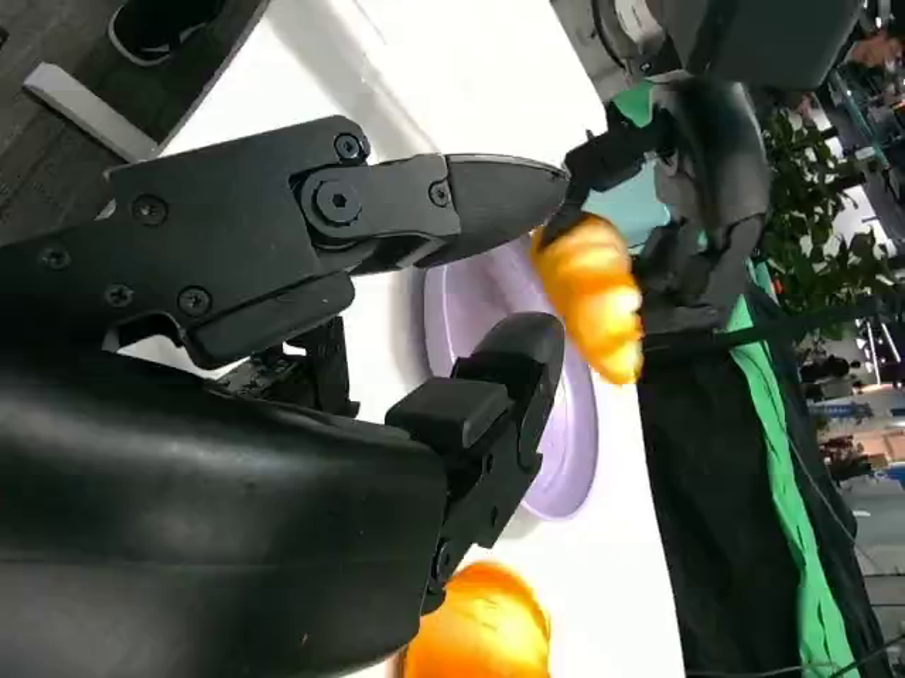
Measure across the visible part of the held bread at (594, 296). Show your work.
True size ~ 7.9 cm
Edge pixels: (569, 227), (626, 382)
Apparent size = sqrt((626 - 569)**2 + (382 - 227)**2) = 165 px
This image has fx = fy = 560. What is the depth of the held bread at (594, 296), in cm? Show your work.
Distance from the camera = focal length * true size / apparent size = 560 * 7.9 / 165 = 26.8 cm
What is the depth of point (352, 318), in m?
0.24
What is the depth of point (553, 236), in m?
0.27
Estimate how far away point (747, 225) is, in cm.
23.9
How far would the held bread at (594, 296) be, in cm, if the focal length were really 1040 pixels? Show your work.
Distance from the camera = focal length * true size / apparent size = 1040 * 7.9 / 165 = 49.8 cm
